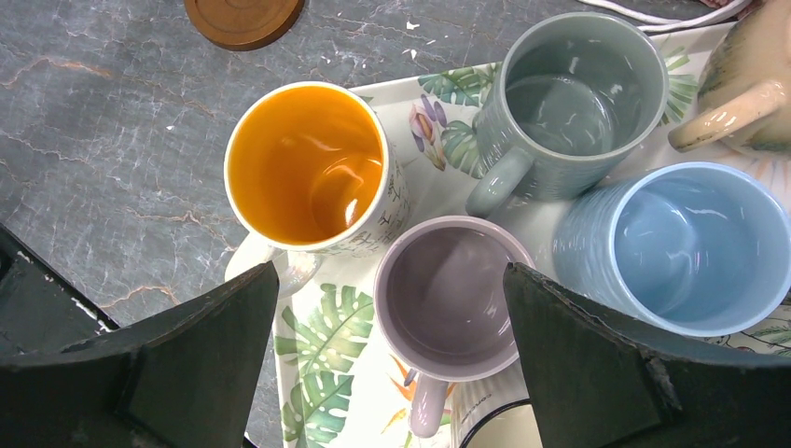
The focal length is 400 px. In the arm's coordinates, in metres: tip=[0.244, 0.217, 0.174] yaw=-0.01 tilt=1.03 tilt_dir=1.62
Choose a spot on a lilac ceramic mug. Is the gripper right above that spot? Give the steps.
Lilac ceramic mug: pixel (440, 307)
Going straight down, the gripper lands at: (414, 275)
Gap right in the image ≈ 0.019 m
Gap up in the image ≈ -0.023 m
Image right, in the arm's axes = (cos(yaw), sin(yaw)) = (cos(-0.01), sin(-0.01)) = (1.000, -0.010)
Image up, in the arm's axes = (-sin(yaw), cos(yaw)) = (0.010, 1.000)
Move = gap right × image right + gap up × image up = 0.019 × (1.000, -0.010) + (-0.023) × (0.010, 1.000) = (0.019, -0.023) m
New position = tip + move = (0.244, 0.217) + (0.019, -0.023) = (0.263, 0.194) m
Distance to move = √(0.019² + (-0.023)²) = 0.030 m
Lined up (within 0.02 m)? 0.030 ≥ 0.02, so no
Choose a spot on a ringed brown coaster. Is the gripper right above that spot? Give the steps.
Ringed brown coaster: pixel (242, 23)
Going straight down, the gripper lands at: (414, 275)
Gap right in the image ≈ -0.146 m
Gap up in the image ≈ 0.218 m
Image right, in the arm's axes = (cos(yaw), sin(yaw)) = (cos(-0.01), sin(-0.01)) = (1.000, -0.010)
Image up, in the arm's axes = (-sin(yaw), cos(yaw)) = (0.010, 1.000)
Move = gap right × image right + gap up × image up = -0.146 × (1.000, -0.010) + 0.218 × (0.010, 1.000) = (-0.144, 0.219) m
New position = tip + move = (0.244, 0.217) + (-0.144, 0.219) = (0.100, 0.436) m
Distance to move = √((-0.144)² + 0.219²) = 0.262 m
Lined up (within 0.02 m)? 0.262 ≥ 0.02, so no
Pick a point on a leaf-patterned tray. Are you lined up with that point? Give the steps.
Leaf-patterned tray: pixel (344, 396)
Going straight down, the gripper lands at: (414, 275)
Gap right in the image ≈ -0.055 m
Gap up in the image ≈ -0.091 m
Image right, in the arm's axes = (cos(yaw), sin(yaw)) = (cos(-0.01), sin(-0.01)) = (1.000, -0.010)
Image up, in the arm's axes = (-sin(yaw), cos(yaw)) = (0.010, 1.000)
Move = gap right × image right + gap up × image up = -0.055 × (1.000, -0.010) + (-0.091) × (0.010, 1.000) = (-0.056, -0.090) m
New position = tip + move = (0.244, 0.217) + (-0.056, -0.090) = (0.188, 0.127) m
Distance to move = √((-0.056)² + (-0.090)²) = 0.106 m
Lined up (within 0.02 m)? 0.106 ≥ 0.02, so no
